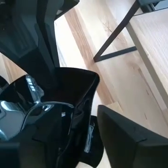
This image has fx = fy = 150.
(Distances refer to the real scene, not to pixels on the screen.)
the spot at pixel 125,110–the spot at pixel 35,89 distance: 27.3 cm
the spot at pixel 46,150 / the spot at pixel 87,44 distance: 34.4 cm
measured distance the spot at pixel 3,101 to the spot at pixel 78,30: 31.2 cm
